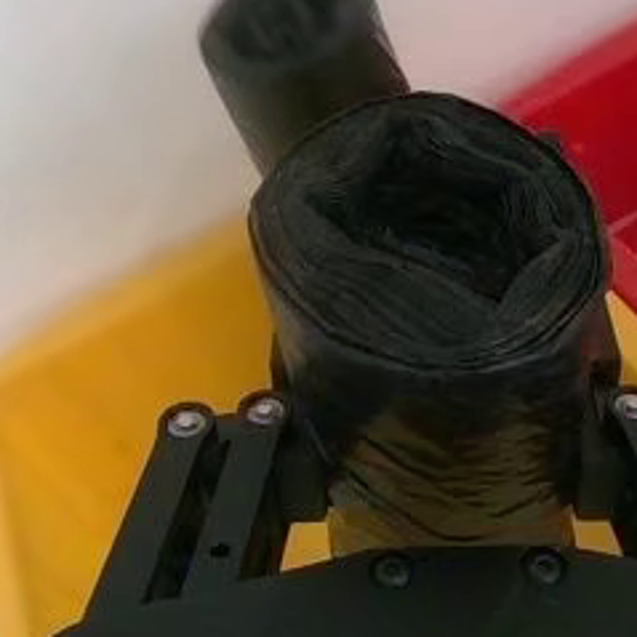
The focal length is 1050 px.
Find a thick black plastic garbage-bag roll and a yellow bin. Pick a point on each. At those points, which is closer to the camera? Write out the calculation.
Thick black plastic garbage-bag roll: at (425, 353), depth ~ 12.8 cm
Yellow bin: at (57, 419), depth ~ 35.3 cm
Comparison: 12.8 < 35.3
Closer: thick black plastic garbage-bag roll
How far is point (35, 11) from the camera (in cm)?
29.9
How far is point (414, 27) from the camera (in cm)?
35.0
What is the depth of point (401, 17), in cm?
34.5
